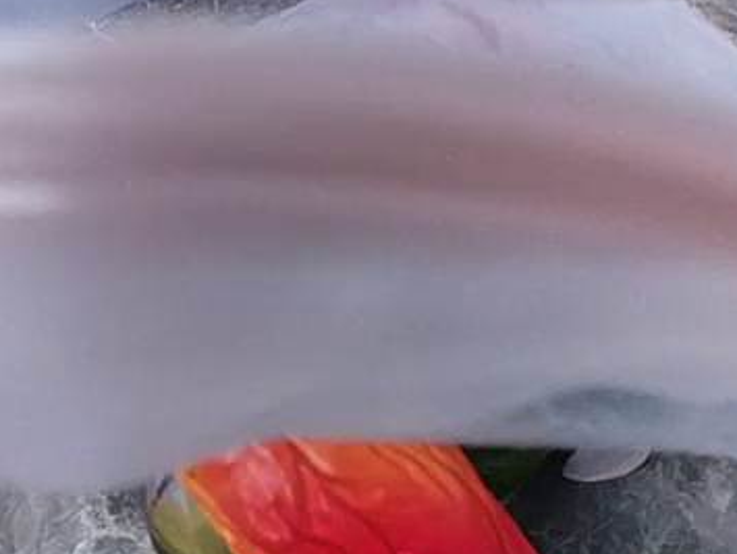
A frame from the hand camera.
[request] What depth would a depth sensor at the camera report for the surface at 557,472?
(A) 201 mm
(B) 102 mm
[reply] A
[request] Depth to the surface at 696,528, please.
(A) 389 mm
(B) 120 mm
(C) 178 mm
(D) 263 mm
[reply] C
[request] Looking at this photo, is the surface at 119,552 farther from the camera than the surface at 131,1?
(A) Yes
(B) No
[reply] B
